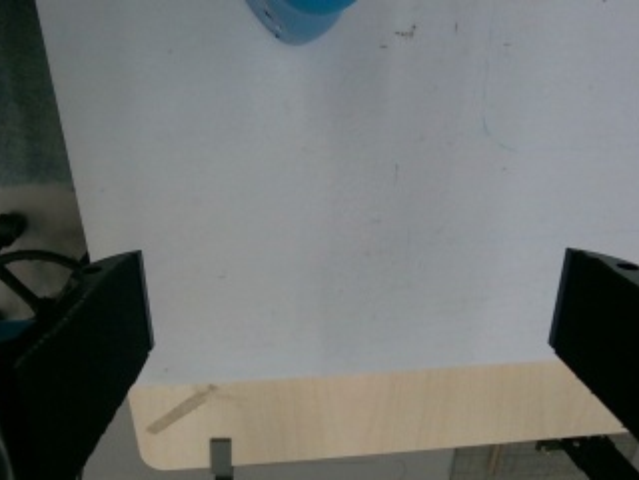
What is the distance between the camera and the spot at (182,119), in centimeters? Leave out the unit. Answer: 30.3
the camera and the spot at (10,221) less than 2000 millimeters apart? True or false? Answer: True
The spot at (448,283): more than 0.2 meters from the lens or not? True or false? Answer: True
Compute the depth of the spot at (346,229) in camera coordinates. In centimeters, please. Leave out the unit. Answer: 34.2
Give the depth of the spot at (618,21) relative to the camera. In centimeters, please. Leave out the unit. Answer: 31.1
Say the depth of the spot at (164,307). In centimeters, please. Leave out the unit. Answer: 34.9
